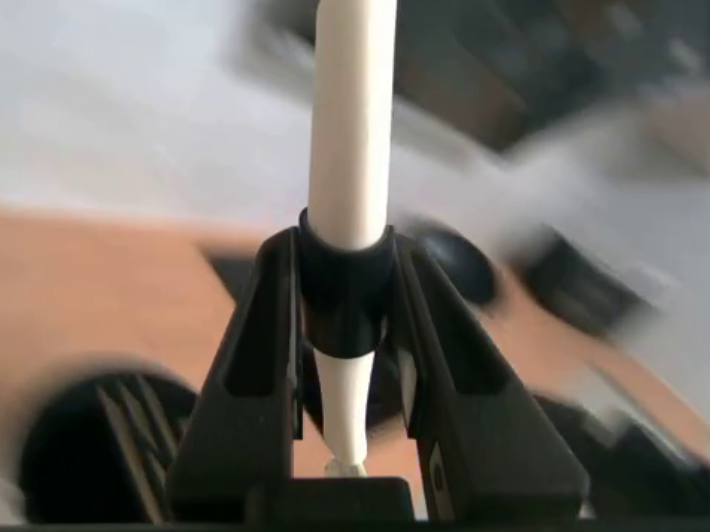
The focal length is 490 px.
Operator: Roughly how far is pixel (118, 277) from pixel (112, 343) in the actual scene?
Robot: 13.7 cm
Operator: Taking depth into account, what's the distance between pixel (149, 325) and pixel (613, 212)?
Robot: 181.8 cm
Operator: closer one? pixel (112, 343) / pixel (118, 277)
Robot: pixel (112, 343)
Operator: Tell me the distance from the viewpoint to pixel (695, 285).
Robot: 178.1 cm
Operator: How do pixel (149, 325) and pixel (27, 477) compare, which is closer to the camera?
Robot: pixel (27, 477)
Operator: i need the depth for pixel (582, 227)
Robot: 199.2 cm
